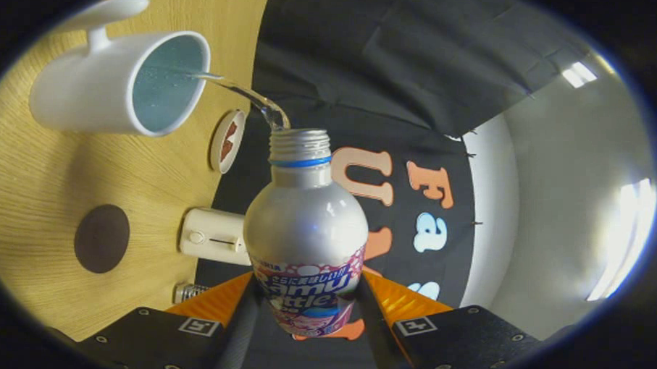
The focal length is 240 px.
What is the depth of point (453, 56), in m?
0.59
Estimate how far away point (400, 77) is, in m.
0.76
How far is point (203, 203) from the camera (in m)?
0.62
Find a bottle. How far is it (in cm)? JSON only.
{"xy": [304, 216], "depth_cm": 10.0}
